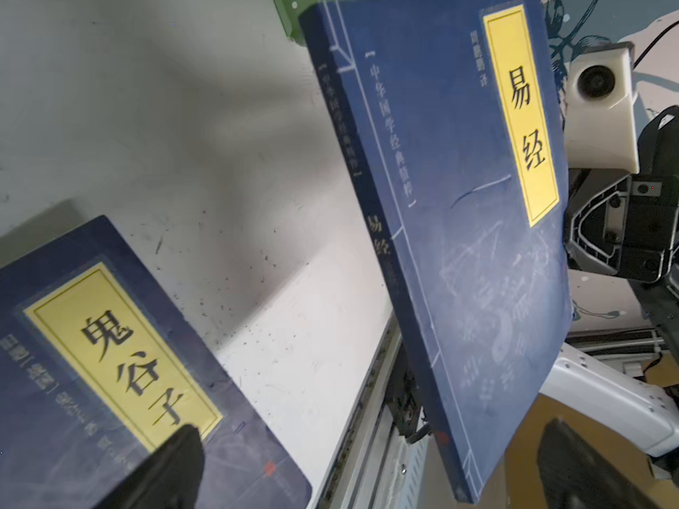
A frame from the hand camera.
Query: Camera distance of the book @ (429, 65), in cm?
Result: 12.9 cm
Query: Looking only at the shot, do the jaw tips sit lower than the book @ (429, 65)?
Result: yes
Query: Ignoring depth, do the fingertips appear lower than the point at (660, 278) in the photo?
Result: yes
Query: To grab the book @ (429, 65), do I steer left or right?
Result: right
